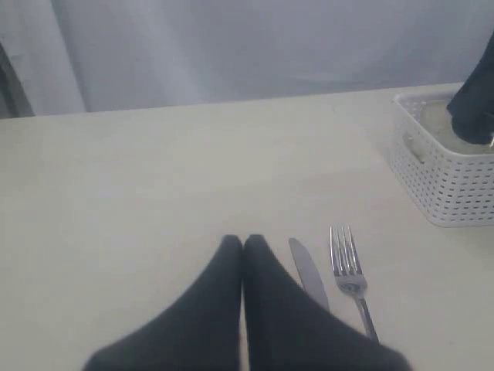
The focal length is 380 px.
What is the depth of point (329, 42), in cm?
72.5
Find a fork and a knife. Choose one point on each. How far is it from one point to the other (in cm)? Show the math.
Fork: at (346, 263), depth ≈ 35.8 cm
Knife: at (309, 274), depth ≈ 34.7 cm
Offset across the image ≈ 3.8 cm
Depth offset = 35.8 − 34.7 = 1.1 cm
Distance = √(offset across the image² + depth offset²) = √(3.8² + 1.1²) = 4.0 cm
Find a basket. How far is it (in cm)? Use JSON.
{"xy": [444, 186], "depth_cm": 37.0}
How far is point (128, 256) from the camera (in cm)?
37.6
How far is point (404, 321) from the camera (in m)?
0.304
